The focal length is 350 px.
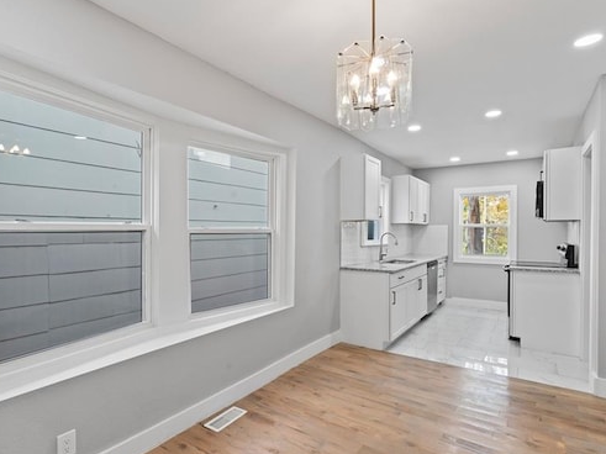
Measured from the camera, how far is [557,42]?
7.51 ft

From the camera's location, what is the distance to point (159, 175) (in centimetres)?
246

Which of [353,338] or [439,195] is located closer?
[353,338]

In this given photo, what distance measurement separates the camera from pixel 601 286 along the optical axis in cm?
278

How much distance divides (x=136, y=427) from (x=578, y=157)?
4583 mm

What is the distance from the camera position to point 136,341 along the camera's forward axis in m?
2.32

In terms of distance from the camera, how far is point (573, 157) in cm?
367

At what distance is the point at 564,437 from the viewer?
88.5 inches

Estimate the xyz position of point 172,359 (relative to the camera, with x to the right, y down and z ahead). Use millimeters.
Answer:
(-870, 886, 2342)

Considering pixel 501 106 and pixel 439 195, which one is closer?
pixel 501 106

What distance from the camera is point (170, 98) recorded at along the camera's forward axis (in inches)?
91.8

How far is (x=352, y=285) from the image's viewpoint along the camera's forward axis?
423 cm

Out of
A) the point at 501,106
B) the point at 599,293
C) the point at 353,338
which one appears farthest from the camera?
the point at 353,338

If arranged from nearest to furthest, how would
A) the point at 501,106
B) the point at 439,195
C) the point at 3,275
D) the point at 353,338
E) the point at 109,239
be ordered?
the point at 3,275 < the point at 109,239 < the point at 501,106 < the point at 353,338 < the point at 439,195

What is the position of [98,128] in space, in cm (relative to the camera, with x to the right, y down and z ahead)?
(-127, -61, 224)

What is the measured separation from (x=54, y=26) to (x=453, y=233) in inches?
251

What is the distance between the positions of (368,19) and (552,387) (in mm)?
3281

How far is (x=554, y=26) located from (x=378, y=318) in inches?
119

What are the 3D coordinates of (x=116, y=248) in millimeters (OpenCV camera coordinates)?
(-1198, 141, 2287)

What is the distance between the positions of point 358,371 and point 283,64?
9.12ft

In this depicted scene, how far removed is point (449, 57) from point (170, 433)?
126 inches

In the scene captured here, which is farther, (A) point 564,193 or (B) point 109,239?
(A) point 564,193

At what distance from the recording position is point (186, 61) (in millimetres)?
2454
